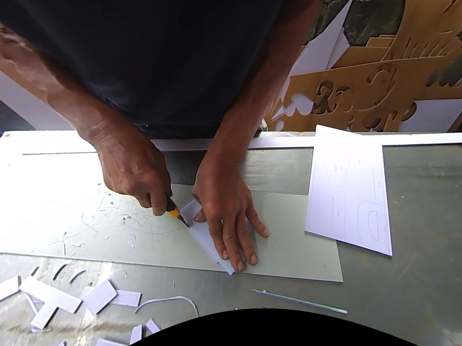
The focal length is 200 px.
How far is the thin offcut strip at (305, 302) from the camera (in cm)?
28.6
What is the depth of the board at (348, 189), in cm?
38.2
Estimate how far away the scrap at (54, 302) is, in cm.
27.5
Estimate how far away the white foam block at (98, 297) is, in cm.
27.9
